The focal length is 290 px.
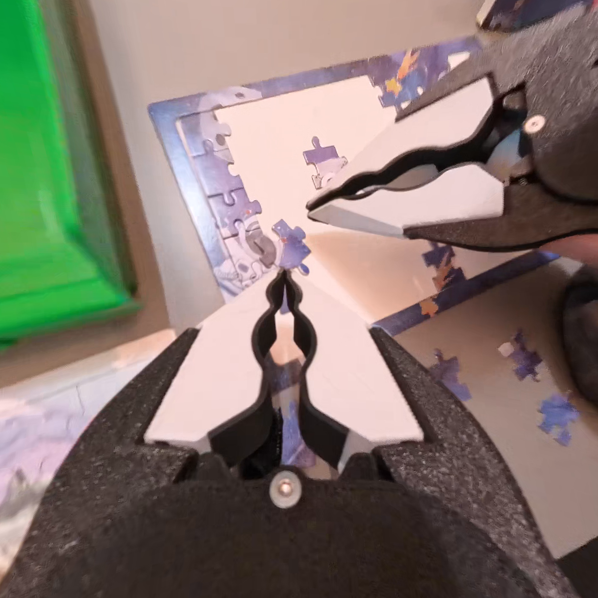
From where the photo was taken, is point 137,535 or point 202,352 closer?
point 137,535

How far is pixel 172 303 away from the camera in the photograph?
0.186 meters

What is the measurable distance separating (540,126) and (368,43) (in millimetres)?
204

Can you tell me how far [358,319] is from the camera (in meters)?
0.101

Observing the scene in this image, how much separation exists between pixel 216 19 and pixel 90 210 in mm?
216

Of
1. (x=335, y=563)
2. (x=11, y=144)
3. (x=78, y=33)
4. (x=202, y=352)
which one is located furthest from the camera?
(x=78, y=33)

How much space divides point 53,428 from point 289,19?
0.337 meters

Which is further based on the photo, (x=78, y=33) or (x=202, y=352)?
(x=78, y=33)

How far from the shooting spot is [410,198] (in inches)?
5.75

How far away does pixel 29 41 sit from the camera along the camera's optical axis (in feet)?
0.621

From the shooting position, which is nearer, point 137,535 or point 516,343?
point 137,535

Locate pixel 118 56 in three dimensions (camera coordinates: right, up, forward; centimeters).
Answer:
(-12.8, 17.2, 20.4)

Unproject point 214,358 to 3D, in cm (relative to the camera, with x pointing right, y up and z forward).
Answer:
(-2.5, -1.7, 8.3)

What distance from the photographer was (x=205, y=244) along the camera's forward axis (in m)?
0.196

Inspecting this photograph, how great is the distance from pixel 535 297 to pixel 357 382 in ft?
0.808

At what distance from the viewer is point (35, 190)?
176mm

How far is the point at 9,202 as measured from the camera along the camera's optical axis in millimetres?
172

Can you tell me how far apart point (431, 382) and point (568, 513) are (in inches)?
10.08

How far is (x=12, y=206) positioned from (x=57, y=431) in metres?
0.137

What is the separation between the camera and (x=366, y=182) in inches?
6.57

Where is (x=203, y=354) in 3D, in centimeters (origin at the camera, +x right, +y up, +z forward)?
(-2.8, -1.6, 8.4)

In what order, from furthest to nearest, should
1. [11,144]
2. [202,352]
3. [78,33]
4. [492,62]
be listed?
1. [78,33]
2. [11,144]
3. [492,62]
4. [202,352]

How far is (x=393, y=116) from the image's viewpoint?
24.5cm
